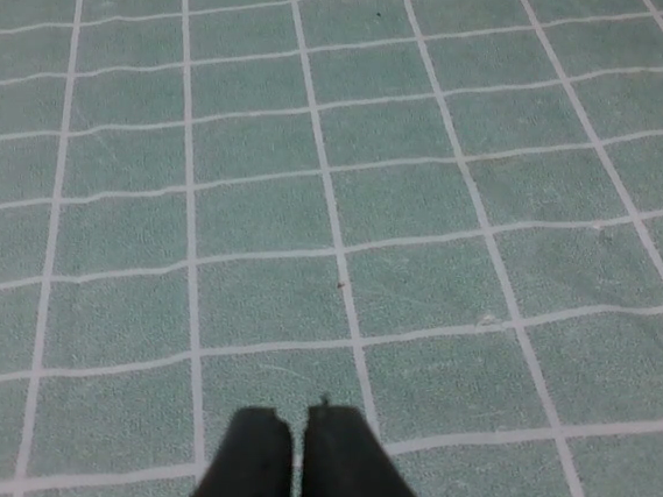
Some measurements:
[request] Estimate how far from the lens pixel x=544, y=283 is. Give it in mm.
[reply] It's 326mm away.
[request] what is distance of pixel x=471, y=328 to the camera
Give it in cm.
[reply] Its depth is about 31.2cm.
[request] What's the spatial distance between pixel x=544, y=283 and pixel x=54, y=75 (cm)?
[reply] 21.2cm or so.
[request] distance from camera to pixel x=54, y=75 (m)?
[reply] Roughly 0.414m.
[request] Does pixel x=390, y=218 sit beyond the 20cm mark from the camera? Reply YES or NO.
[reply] YES.
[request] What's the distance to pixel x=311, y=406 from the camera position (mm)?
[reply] Roughly 286mm from the viewpoint.
